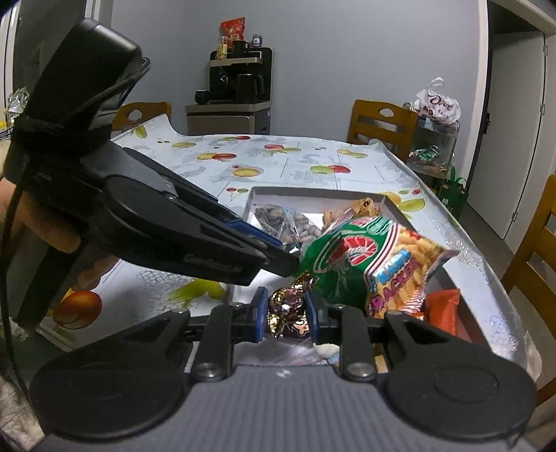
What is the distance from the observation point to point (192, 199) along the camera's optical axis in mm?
167

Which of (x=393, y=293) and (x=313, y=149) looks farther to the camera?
(x=313, y=149)

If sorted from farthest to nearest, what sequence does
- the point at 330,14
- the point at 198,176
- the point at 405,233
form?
the point at 330,14 > the point at 198,176 > the point at 405,233

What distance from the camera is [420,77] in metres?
1.173

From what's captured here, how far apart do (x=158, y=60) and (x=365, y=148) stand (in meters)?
1.572

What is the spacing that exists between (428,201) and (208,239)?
15.73 inches

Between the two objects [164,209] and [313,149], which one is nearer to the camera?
[164,209]

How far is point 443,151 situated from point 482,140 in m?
1.492

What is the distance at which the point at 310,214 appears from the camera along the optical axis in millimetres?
364

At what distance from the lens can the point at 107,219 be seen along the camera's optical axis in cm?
7.9

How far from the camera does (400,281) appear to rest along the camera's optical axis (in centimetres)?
17.4

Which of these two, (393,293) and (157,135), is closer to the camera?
(393,293)

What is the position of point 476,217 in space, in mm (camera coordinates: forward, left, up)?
(2165, -2043, 179)

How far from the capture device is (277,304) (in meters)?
0.141

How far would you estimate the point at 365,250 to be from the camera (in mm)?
190

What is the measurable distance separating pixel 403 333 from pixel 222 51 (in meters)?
1.651

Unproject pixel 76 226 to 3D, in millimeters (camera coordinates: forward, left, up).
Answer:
(90, 95, 3)

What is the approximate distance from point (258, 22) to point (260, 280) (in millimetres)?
1667

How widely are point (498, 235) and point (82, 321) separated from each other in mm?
2831

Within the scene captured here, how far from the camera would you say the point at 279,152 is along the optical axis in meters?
0.656

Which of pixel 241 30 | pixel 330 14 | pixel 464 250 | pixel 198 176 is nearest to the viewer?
pixel 464 250

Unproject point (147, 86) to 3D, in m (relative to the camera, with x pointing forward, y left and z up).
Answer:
(1.488, 1.005, 1.094)

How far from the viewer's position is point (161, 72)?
1.433 meters
